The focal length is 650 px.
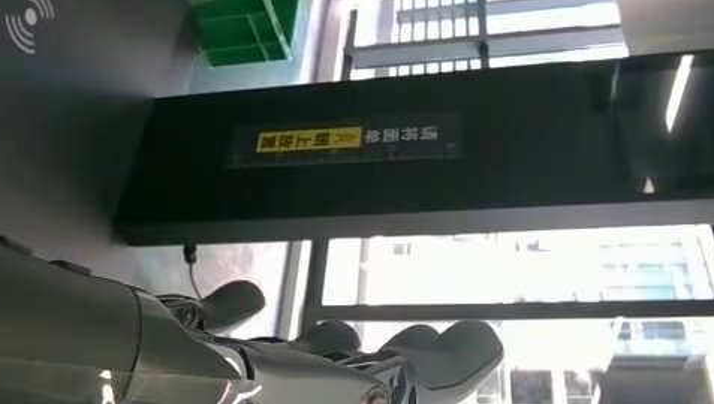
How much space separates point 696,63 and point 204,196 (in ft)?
1.383

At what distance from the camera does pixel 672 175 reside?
18.50 inches

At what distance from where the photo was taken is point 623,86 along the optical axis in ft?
1.706

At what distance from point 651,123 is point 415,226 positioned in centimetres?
19.9

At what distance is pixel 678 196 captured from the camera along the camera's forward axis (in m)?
0.460

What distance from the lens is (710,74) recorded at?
51.0 centimetres

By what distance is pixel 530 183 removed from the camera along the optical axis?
0.490 meters

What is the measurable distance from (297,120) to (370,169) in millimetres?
92

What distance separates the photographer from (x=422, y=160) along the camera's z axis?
20.56 inches

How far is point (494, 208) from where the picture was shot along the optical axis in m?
0.485

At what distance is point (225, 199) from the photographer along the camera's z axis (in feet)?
1.796

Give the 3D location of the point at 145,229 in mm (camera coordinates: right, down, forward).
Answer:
(-181, 23, 553)

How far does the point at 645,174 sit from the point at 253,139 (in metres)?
0.322

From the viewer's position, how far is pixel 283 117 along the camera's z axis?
1.906ft

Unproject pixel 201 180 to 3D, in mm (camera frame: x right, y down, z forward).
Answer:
(-137, -19, 564)

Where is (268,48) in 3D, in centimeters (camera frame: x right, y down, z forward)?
(-11.4, -19.8, 81.9)

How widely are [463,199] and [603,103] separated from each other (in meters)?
0.142

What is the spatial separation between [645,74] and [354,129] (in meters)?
0.244
